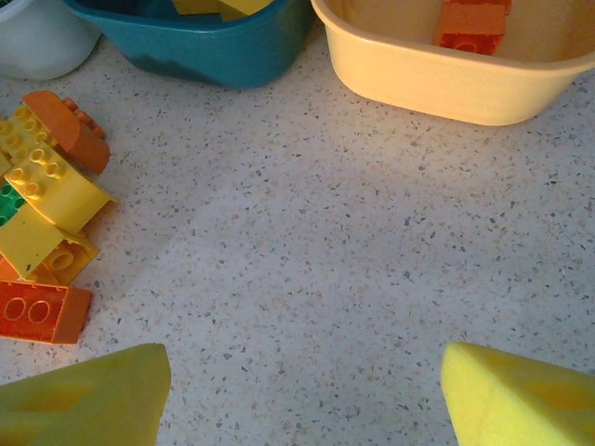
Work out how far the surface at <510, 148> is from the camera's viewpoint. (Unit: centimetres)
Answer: 22.0
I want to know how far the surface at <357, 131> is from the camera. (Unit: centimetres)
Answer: 23.8
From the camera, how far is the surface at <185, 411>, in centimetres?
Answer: 19.7
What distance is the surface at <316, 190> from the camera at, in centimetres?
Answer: 22.9
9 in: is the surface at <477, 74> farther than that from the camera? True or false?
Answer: False
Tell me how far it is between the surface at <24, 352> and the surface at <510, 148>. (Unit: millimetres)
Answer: 322
